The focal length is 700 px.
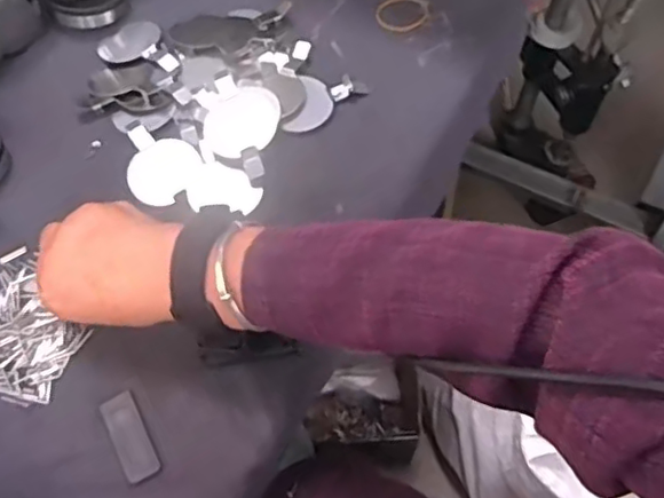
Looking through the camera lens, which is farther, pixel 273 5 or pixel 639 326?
pixel 273 5

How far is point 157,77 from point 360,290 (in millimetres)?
320

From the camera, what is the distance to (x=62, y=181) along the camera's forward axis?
0.534 meters

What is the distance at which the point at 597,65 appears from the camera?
0.894 meters

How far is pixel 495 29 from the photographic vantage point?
601mm

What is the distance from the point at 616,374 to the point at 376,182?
29.2 centimetres

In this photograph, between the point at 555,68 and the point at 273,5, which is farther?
the point at 555,68

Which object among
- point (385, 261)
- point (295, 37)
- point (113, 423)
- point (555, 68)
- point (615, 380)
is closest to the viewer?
point (615, 380)

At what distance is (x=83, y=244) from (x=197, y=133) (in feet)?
0.535

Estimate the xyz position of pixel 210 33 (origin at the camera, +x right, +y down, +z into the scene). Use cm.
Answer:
(-10.5, -18.6, 60.2)

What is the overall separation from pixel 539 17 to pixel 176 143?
2.058 feet

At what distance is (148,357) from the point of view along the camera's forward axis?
0.449 meters

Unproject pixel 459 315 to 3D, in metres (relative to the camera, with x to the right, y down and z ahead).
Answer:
(0.058, 0.030, 0.314)

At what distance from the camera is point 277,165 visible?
0.528 m

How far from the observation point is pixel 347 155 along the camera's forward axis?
0.537 m

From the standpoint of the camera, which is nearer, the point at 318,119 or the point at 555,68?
the point at 318,119

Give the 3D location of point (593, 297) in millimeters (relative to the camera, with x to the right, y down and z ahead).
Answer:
(105, 19, 282)

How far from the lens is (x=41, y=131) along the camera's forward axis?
0.557m

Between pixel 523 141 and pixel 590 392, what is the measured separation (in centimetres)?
92.3

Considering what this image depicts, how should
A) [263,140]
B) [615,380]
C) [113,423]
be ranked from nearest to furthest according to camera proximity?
[615,380]
[113,423]
[263,140]

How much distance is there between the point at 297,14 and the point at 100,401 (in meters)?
0.371

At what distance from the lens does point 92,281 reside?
40.9cm

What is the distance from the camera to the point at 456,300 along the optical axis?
314mm
